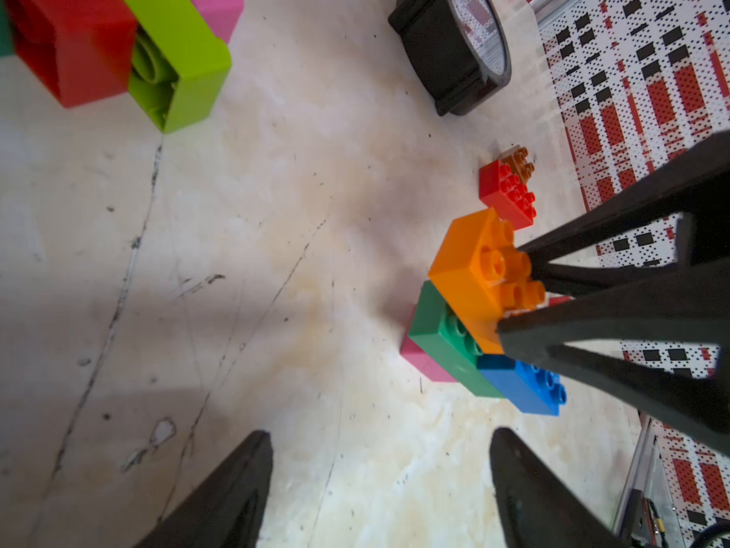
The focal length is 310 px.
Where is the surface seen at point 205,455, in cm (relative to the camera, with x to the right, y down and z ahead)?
(-5.2, 5.6, 10.4)

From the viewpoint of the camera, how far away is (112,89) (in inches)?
4.07

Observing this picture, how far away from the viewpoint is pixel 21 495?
0.079m

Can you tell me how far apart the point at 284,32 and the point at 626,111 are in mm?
639

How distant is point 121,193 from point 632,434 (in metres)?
0.626

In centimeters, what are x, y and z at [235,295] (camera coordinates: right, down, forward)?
(-4.9, 0.8, 12.0)

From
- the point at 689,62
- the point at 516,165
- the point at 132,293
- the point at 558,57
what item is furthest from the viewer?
the point at 558,57

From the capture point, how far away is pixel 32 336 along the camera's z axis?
0.085m

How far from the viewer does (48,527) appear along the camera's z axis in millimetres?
81

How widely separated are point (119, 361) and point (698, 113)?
0.743 metres

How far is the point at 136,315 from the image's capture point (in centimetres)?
10.0

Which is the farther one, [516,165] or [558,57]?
[558,57]

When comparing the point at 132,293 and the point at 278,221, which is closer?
the point at 132,293

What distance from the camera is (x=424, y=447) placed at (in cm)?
16.7

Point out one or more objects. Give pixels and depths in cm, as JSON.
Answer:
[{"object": "green brick", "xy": [440, 327], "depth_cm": 13.7}, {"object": "pink brick", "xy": [423, 365], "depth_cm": 16.9}]

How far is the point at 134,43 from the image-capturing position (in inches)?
3.67

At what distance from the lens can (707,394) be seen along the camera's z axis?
9.3 cm

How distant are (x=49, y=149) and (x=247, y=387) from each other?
91 millimetres
